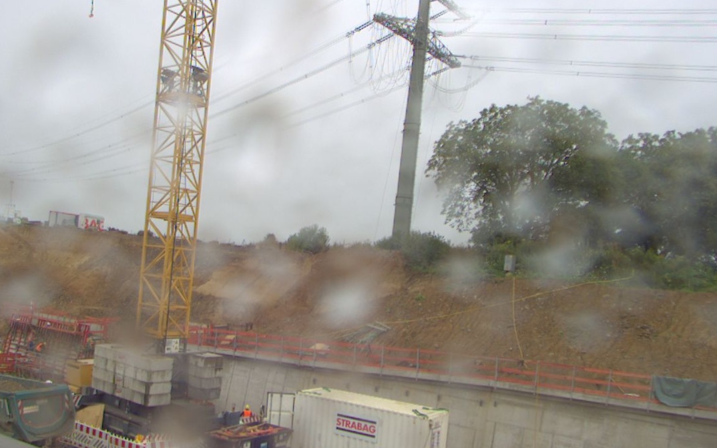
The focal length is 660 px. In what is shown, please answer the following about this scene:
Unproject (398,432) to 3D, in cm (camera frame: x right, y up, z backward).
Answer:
(157, -789, -2563)

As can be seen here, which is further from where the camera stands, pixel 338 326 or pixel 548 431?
pixel 338 326

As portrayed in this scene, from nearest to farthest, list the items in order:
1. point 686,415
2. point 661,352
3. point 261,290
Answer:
point 686,415, point 661,352, point 261,290

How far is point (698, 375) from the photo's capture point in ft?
106

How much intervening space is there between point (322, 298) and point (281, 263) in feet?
24.1

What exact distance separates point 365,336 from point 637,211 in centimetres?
2929

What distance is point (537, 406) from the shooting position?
30.9 m

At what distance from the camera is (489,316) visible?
4025 cm

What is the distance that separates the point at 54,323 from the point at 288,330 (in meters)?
20.1

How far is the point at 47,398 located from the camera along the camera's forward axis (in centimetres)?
2106

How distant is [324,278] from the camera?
230 feet

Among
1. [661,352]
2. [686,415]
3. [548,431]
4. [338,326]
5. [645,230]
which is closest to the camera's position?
[686,415]

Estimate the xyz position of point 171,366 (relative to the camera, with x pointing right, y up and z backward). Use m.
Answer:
(-7.73, -5.66, -26.27)

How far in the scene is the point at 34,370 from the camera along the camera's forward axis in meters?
44.1

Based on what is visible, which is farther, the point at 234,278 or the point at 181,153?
the point at 234,278

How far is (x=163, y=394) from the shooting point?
25.9 metres

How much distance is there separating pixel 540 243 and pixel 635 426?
27.7 m

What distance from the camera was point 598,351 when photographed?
35256mm

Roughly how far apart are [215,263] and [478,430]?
51.5 m

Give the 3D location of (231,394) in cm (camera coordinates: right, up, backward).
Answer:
(-771, -994, -3871)

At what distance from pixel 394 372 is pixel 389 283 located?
89.0 feet

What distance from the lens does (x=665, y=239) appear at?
64874 mm

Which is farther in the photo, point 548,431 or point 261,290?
point 261,290
